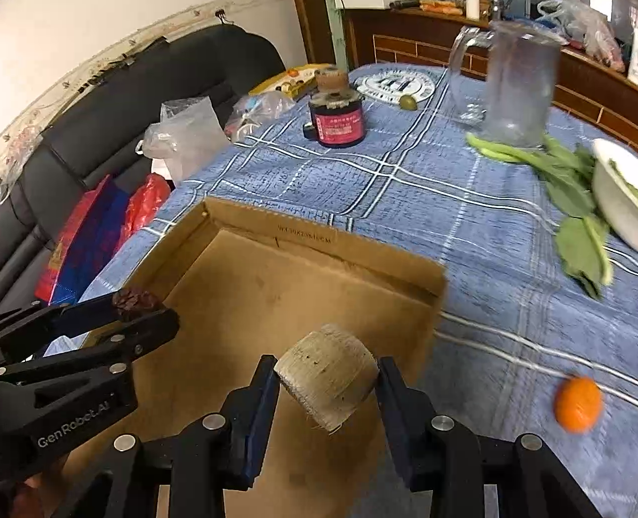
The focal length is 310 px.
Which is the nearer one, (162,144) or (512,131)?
(512,131)

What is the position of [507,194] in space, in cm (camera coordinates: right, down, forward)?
(17.4, -6.4, 24.1)

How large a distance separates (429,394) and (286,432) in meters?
0.086

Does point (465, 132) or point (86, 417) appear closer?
point (86, 417)

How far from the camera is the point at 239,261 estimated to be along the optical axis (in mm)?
241

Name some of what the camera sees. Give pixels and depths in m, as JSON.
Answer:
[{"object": "cloth", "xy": [478, 219], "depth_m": 0.229}, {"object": "date", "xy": [132, 299], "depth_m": 0.156}]

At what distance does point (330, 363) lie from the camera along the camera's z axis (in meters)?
0.100

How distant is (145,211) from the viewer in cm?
58.9

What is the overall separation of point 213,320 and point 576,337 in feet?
0.868

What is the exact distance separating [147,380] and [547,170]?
15.83 inches

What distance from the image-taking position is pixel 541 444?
0.181 feet

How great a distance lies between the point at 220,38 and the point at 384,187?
1053mm

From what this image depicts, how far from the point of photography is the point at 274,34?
3.610ft

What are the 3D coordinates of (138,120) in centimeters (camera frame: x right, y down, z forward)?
(-58.7, -46.4, 79.9)

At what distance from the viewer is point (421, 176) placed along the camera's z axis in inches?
10.74

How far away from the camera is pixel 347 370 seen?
100 mm

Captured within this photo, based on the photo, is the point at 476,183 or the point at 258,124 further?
the point at 258,124

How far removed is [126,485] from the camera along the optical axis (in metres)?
0.045
